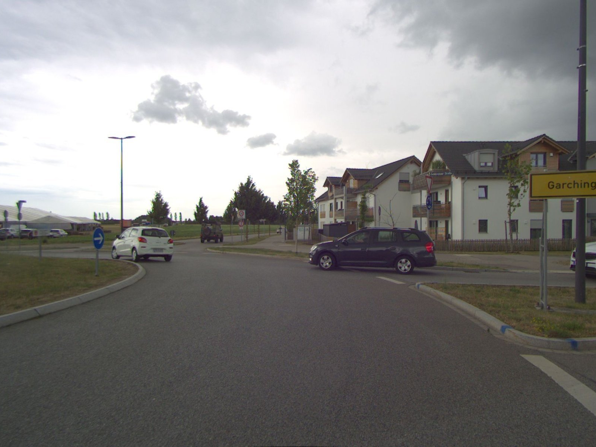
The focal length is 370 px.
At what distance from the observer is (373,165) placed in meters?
54.8

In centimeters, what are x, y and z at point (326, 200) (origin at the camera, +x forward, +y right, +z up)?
(6046, 476, 364)

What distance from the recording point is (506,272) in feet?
41.5

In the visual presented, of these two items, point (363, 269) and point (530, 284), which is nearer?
point (530, 284)

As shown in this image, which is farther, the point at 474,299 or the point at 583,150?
the point at 583,150

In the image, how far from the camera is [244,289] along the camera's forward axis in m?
8.42

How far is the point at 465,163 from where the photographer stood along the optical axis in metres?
32.9

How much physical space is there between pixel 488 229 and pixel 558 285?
1014 inches

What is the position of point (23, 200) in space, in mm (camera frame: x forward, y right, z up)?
(28598, -21391, 1742)

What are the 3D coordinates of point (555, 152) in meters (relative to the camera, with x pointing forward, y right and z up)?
(33.19, 23.23, 6.15)

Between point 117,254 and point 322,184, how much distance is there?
46.5m

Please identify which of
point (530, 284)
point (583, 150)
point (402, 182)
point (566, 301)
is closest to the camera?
point (566, 301)

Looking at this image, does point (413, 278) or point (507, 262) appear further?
point (507, 262)

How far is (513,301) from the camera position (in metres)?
7.04

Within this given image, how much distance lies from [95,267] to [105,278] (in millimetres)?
2429

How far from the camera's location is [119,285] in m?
8.49

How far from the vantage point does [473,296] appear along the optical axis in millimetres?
7475

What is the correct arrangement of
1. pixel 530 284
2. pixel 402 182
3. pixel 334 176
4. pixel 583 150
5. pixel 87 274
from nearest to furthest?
pixel 530 284 → pixel 87 274 → pixel 583 150 → pixel 402 182 → pixel 334 176

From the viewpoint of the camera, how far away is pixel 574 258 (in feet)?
36.2

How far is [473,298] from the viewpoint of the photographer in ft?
23.5

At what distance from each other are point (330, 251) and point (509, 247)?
18063mm

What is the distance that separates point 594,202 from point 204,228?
36385 mm

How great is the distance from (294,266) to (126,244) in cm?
785
